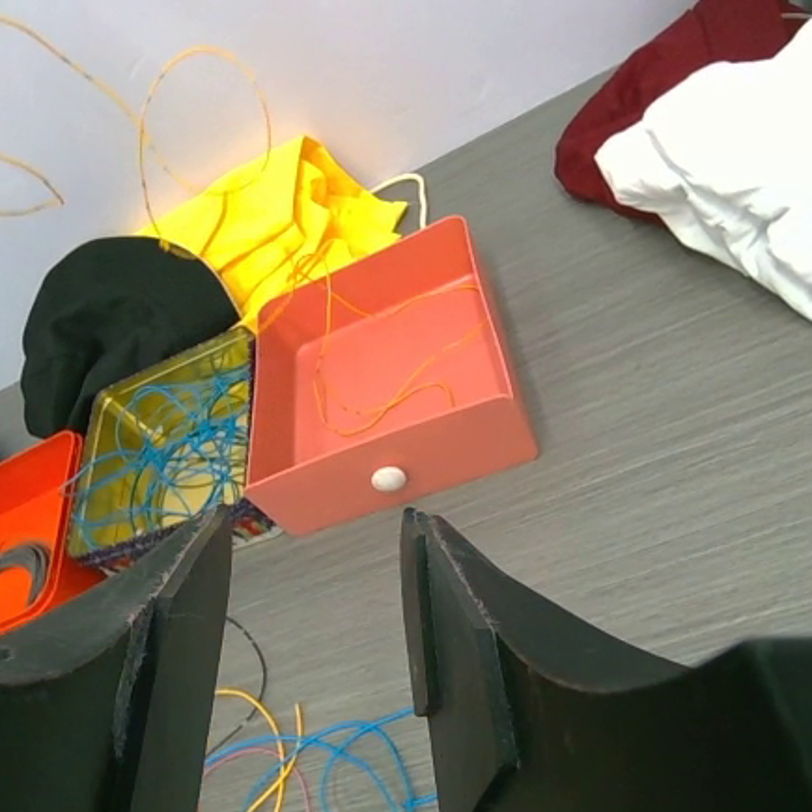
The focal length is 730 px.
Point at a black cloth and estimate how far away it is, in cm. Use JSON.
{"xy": [126, 303], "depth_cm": 70.6}
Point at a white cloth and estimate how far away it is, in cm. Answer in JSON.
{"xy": [781, 167], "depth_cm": 38.1}
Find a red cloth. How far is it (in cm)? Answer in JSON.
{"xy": [652, 66], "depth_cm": 56.6}
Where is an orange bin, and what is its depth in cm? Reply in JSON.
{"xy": [14, 504], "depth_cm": 71.7}
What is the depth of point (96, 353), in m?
0.71
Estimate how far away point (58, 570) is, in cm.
55.0
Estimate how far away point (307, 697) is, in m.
0.45
